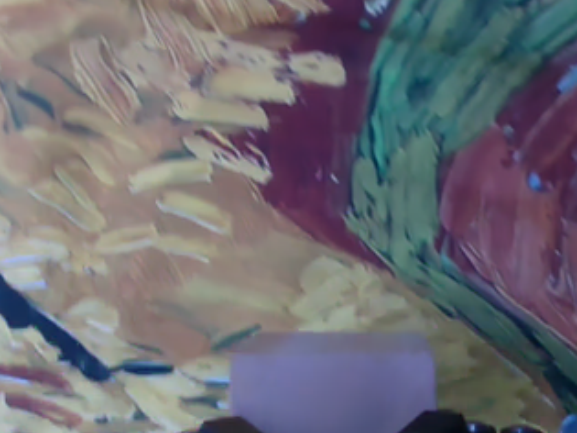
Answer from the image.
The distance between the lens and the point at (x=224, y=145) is 34.4 cm.
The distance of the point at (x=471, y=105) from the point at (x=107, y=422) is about 19.7 cm.
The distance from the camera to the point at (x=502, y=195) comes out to 32.9 cm.
